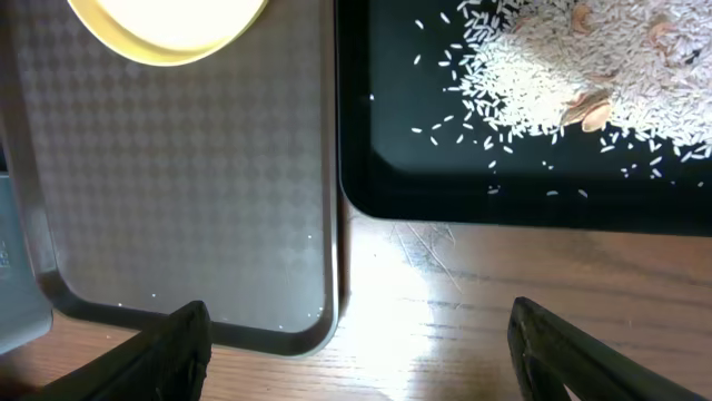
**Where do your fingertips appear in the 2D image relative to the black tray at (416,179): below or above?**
below

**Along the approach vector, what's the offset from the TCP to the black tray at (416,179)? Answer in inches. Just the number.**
6.0

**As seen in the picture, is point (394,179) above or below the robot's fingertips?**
above

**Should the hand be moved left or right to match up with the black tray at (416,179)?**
right

